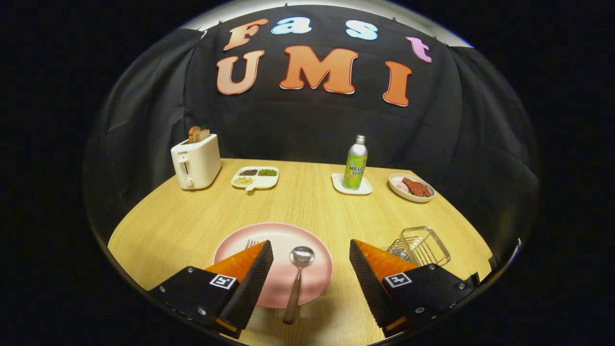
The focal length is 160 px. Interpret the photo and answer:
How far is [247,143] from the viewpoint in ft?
2.613

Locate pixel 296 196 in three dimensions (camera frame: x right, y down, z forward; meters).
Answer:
(-0.045, 0.057, 0.461)

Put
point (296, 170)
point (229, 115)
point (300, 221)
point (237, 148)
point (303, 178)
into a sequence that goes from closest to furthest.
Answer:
1. point (300, 221)
2. point (303, 178)
3. point (296, 170)
4. point (229, 115)
5. point (237, 148)

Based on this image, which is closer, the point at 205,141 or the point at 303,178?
the point at 205,141

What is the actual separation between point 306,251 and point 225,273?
210mm

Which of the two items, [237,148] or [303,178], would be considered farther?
[237,148]

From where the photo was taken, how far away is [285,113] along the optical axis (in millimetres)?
703

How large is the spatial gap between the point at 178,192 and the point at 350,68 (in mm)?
941

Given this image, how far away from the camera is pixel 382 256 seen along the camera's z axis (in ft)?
0.328

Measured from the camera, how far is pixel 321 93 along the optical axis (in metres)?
0.644

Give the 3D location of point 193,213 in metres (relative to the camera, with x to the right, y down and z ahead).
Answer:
(-0.320, 0.107, 0.331)

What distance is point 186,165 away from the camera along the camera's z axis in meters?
0.372

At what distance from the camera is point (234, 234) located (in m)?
0.265

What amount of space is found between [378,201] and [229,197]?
45.8cm

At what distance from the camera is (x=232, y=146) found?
2.655 feet

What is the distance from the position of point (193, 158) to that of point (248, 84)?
53.6cm

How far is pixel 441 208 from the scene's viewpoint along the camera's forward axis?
0.409 metres
